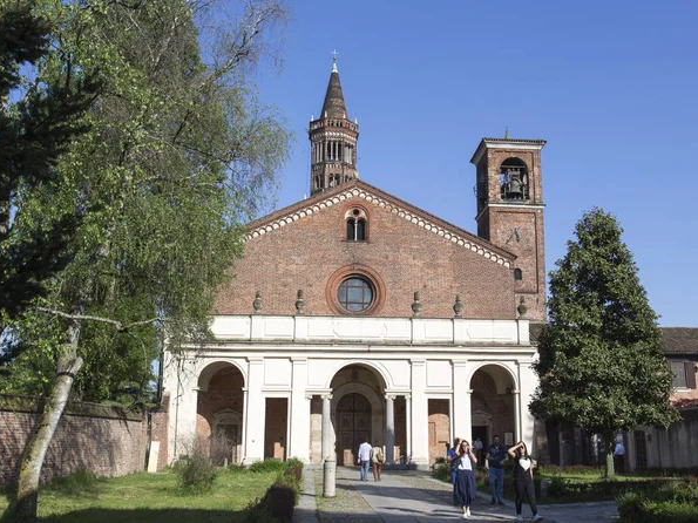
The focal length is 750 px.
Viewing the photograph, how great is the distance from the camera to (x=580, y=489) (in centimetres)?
1733

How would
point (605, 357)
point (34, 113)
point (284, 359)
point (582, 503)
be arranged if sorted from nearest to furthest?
point (34, 113) < point (582, 503) < point (605, 357) < point (284, 359)

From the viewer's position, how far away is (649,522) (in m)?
11.3

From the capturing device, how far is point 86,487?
60.0ft

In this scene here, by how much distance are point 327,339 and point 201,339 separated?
11.2 m

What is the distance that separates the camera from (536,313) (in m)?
35.4

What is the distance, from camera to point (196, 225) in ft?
49.9

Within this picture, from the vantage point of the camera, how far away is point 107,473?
71.3 feet

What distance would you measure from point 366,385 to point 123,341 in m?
12.1

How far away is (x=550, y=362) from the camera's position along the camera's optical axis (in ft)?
76.7

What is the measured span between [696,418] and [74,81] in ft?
76.6

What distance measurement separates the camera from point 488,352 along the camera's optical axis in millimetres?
29254

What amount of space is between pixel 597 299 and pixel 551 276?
154 centimetres

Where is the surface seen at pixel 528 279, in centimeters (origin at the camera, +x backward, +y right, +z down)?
(-3635, 867, 88)

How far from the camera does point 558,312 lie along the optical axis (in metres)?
23.1

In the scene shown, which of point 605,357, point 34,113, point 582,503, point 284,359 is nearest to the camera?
point 34,113

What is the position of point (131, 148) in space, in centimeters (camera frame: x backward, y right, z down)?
(-1441, -416, -217)

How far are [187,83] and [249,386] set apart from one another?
1459 centimetres

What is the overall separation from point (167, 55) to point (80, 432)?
34.2 feet

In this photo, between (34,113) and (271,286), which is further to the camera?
(271,286)

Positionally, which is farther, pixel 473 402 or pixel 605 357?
pixel 473 402

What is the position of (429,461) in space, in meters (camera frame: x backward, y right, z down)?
(-29.83, 3.21, 7.93)

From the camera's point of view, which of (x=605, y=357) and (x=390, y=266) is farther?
(x=390, y=266)
